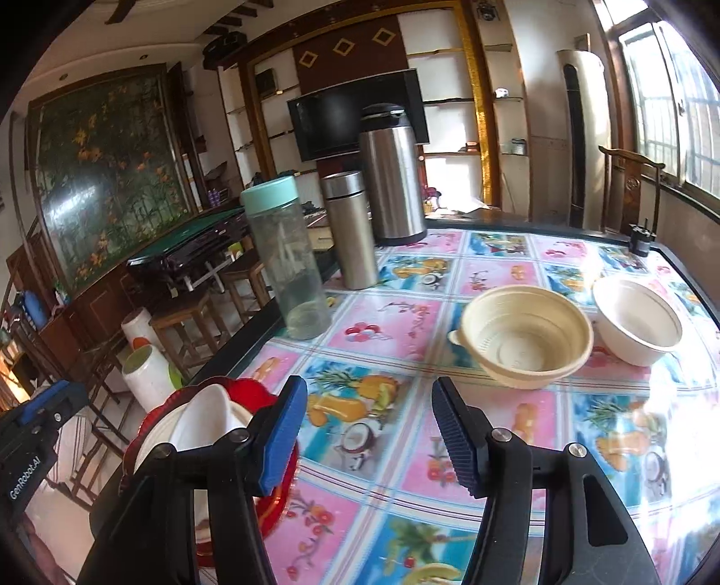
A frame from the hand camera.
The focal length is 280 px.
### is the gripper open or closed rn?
Open

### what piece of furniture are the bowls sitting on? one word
Table

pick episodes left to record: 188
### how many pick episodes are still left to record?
There are 188 pick episodes left to record.

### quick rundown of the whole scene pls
A black two-finger gripper with blue pads is over a table with a colorful fruit-print cover. On it are a clear bottle with a teal lid, two steel flasks, a cream bowl, a white bowl and a red dish with something white in it. Behind are a wall-mounted TV with shelves, a large framed floral panel, wooden stools and a window on the right.

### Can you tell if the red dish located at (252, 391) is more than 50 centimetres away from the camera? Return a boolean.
False

